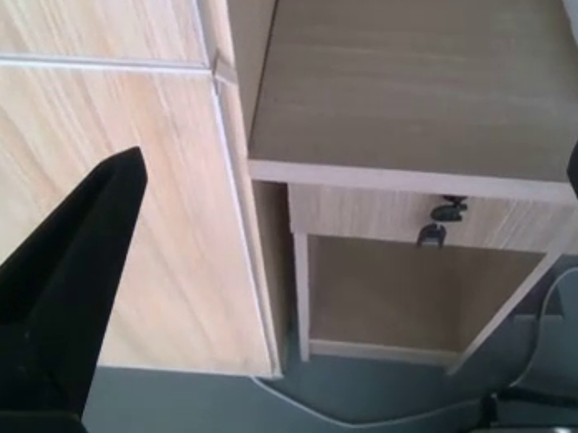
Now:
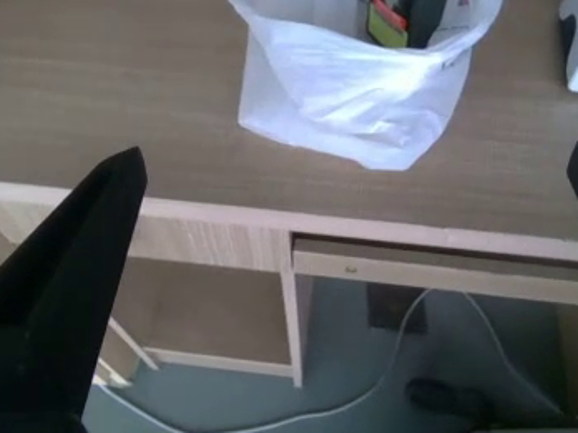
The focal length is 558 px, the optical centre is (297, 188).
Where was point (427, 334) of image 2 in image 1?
[567, 319]
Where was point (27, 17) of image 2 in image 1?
[318, 7]
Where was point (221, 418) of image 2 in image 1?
[379, 408]
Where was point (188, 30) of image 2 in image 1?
[484, 18]
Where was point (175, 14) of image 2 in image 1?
[464, 2]
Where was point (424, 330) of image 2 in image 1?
[563, 316]
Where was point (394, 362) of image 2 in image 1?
[539, 348]
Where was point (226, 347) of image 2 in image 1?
[391, 337]
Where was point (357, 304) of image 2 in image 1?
hidden
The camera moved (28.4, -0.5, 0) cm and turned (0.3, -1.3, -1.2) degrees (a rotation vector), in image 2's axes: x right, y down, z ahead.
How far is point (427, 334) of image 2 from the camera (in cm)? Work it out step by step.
Same point in image 1: (567, 319)
Lens distortion: small
Corrected for the turn = (567, 319) rotated by (-0.3, 1.3, 1.2) degrees = (580, 329)
Parallax in x = 580 - 427 = 153 px
Pixels from centre = 580 - 297 = 283 px
Depth = (focal length · move right - pixels from centre · move ahead) / parallax = (558 · 28.4 - 283 · 0) / 153 = (15847.2 - 0) / 153 = 15847.2 / 153 = 103.6 cm
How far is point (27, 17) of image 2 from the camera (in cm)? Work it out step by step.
Same point in image 1: (318, 7)
Lens distortion: small
Corrected for the turn = (318, 7) rotated by (-0.3, 1.3, 1.2) degrees = (334, 11)
Parallax in x = 334 - 27 = 307 px
Pixels from centre = 334 - 297 = 37 px
Depth = (focal length · move right - pixels from centre · move ahead) / parallax = (558 · 28.4 - 37 · 0) / 307 = (15847.2 - 0) / 307 = 15847.2 / 307 = 51.6 cm
